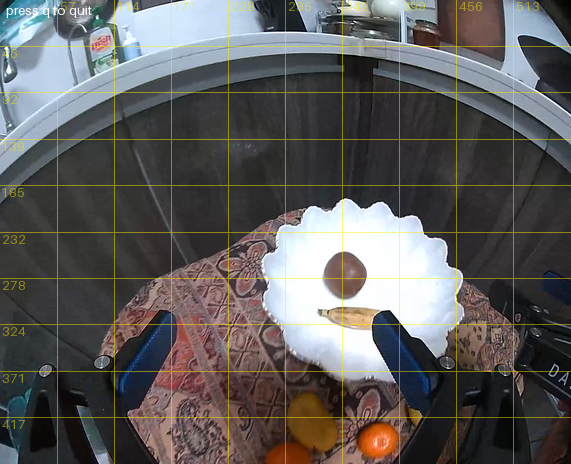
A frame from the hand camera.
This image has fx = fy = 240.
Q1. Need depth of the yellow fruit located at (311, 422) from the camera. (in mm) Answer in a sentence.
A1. The image puts the yellow fruit located at (311, 422) at a depth of 191 mm.

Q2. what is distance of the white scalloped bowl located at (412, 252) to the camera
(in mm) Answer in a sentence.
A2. The camera sees the white scalloped bowl located at (412, 252) at a depth of 348 mm.

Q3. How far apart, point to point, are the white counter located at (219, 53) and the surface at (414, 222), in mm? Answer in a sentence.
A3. Between the white counter located at (219, 53) and the surface at (414, 222), the distance is 386 mm.

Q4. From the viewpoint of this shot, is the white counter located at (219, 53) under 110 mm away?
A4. No.

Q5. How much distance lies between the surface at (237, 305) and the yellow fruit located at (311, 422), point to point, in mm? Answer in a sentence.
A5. The direct distance between the surface at (237, 305) and the yellow fruit located at (311, 422) works out to 198 mm.

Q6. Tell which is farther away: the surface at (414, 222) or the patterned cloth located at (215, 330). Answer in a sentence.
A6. Looking at the surface at (414, 222) and the patterned cloth located at (215, 330), the one further back is the surface at (414, 222).

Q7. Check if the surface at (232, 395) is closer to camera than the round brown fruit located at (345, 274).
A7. Yes.

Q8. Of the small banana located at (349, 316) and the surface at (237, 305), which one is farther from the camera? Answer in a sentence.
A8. When the surface at (237, 305) and the small banana located at (349, 316) are compared by camera distance, the farther is the surface at (237, 305).

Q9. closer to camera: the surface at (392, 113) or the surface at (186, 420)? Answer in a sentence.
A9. Between the surface at (186, 420) and the surface at (392, 113), the nearer to the camera turns out to be the surface at (186, 420).

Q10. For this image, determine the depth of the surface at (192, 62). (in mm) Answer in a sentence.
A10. The estimated depth of the surface at (192, 62) from the camera is 233 mm.

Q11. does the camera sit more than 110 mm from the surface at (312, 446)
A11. Yes.

